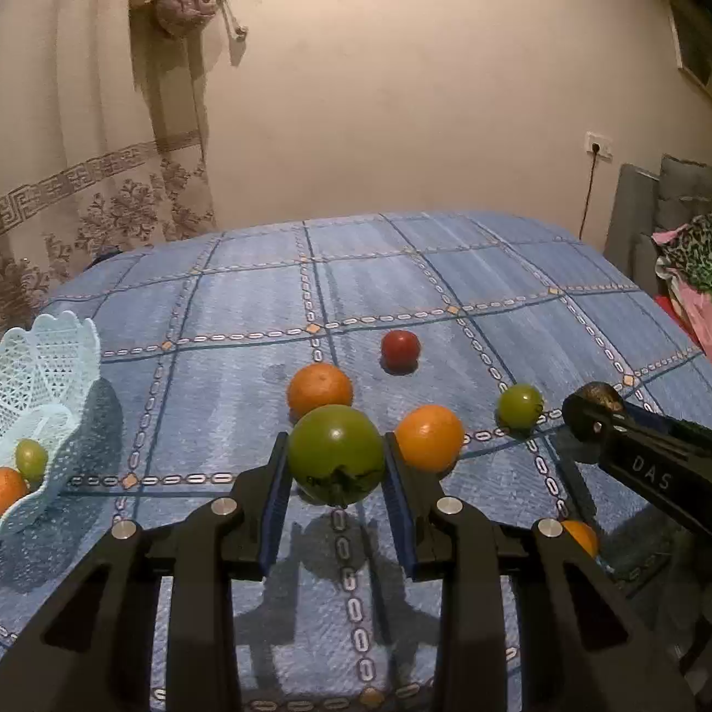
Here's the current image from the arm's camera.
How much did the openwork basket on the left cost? I can't tell what the basket cost from a photo.
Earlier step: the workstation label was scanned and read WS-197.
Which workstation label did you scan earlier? The workstation label I scanned was WS-197.
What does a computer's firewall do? A firewall monitors network traffic and blocks connections that its rules don't allow.
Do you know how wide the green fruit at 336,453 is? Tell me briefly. From the image, the width of the green fruit at 336,453 is estimated at 1.2 inches.
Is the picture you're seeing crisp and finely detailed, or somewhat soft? It's somewhat soft, with fine details looking a little smeared.
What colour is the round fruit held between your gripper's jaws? The fruit between my jaws is green.
